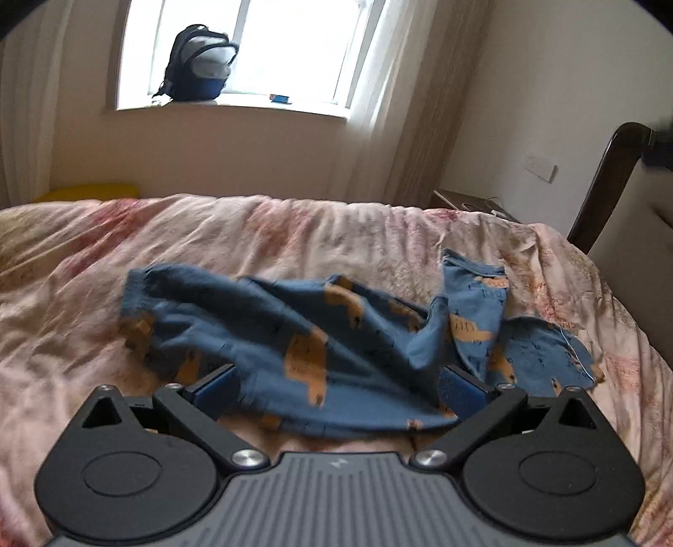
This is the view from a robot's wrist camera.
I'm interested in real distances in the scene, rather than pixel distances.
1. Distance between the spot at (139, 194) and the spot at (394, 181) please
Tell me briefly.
It comes to 4.6 ft.
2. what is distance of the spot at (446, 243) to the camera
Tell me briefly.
Somewhere near 1.8 ft.
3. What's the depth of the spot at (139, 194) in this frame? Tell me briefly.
It's about 4.4 ft away.
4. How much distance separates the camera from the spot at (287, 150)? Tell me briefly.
Maybe 5.0 ft.
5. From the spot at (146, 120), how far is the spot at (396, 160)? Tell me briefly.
approx 4.4 ft
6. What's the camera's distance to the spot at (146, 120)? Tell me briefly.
3.7 ft or so.
